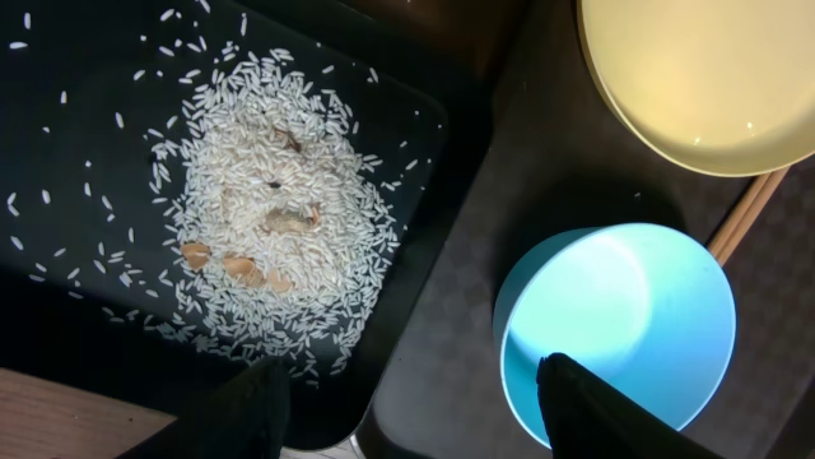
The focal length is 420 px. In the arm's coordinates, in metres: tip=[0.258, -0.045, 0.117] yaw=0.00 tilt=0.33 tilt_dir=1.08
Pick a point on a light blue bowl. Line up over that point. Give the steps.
Light blue bowl: at (615, 295)
Going straight down, the gripper lands at: (371, 255)
Gap right in the image ≈ 0.140 m
Gap up in the image ≈ -0.026 m
Image right, in the arm's axes = (cos(yaw), sin(yaw)) = (cos(0.00), sin(0.00)) = (1.000, 0.000)
Image up, in the arm's axes = (-sin(yaw), cos(yaw)) = (0.000, 1.000)
Move = gap right · image right + gap up · image up = 0.140 · (1.000, 0.000) + (-0.026) · (0.000, 1.000) = (0.140, -0.026) m
New position = tip + move = (0.258, -0.045) + (0.140, -0.026) = (0.398, -0.071) m
Length of the move = √(0.140² + (-0.026)²) = 0.142 m
Lined up already (within 0.02 m)? 0.142 ≥ 0.02, so no
